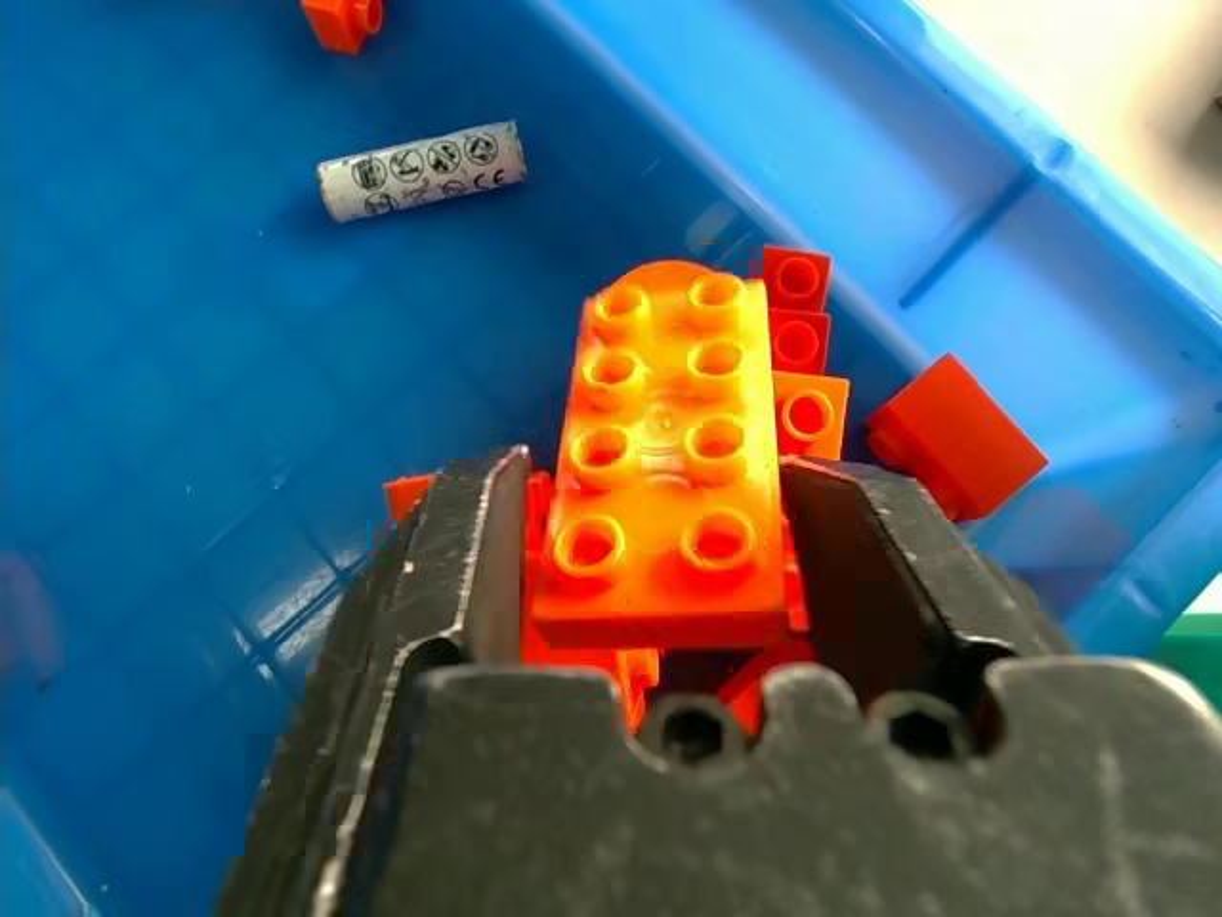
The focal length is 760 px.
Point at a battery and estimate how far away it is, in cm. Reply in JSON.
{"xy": [417, 172], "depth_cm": 18.2}
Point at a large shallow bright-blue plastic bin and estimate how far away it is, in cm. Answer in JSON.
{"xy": [231, 362], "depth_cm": 18.1}
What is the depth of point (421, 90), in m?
0.197
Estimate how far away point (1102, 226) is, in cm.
13.9
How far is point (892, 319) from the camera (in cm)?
16.5
